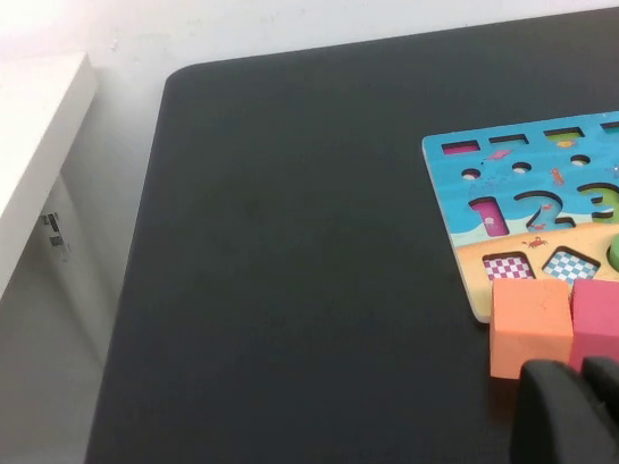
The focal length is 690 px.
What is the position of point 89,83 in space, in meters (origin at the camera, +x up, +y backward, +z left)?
(0.132, -0.616, 0.195)

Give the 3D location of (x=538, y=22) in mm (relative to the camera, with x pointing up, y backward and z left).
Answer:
(190, -629, -207)

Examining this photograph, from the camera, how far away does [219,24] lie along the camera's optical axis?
0.61m

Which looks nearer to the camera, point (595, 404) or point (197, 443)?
point (595, 404)

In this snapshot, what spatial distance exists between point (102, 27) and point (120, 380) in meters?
0.37

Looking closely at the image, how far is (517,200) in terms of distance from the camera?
1.422ft

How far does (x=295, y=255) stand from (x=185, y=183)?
11.6cm

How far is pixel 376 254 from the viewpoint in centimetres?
40.7

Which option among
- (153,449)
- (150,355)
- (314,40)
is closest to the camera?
(153,449)

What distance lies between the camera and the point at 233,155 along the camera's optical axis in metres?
0.50

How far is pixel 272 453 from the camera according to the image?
0.31 metres

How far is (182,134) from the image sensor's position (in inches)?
21.08

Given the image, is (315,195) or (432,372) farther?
(315,195)

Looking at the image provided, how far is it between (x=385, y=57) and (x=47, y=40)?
0.30 meters

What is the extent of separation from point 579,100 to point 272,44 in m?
0.27

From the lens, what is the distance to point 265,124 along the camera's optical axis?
536mm

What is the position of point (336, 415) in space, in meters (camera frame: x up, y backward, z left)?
(-0.086, -0.323, -0.013)

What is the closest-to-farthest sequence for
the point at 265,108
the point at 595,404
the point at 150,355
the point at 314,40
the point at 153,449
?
1. the point at 595,404
2. the point at 153,449
3. the point at 150,355
4. the point at 265,108
5. the point at 314,40

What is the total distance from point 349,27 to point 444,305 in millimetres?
342

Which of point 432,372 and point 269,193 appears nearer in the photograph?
point 432,372

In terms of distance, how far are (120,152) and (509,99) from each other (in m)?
0.37

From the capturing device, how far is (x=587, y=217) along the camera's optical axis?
1.352ft

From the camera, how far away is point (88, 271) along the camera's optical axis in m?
0.65
